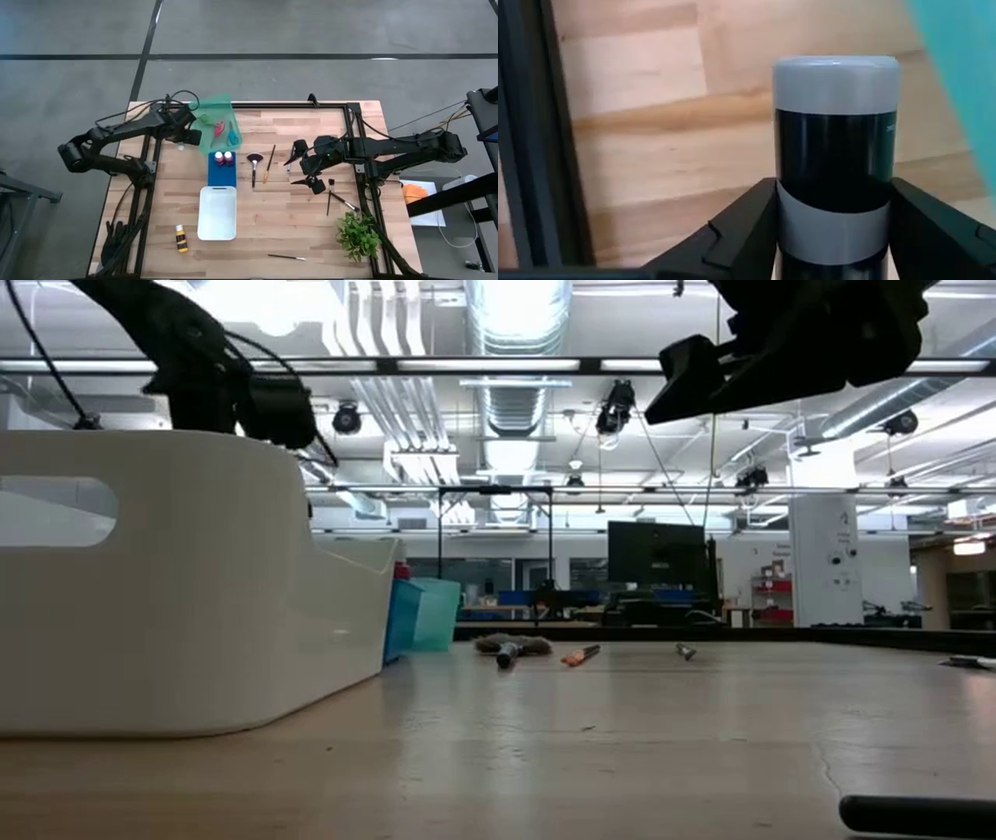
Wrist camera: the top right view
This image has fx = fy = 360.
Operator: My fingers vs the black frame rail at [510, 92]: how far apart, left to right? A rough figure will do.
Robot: Left 134 mm.
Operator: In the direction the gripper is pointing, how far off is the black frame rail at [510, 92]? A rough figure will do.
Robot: 50 mm.
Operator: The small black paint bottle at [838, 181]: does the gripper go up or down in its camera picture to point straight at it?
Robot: Up.
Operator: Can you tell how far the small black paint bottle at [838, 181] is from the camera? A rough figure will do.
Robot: 85 mm.
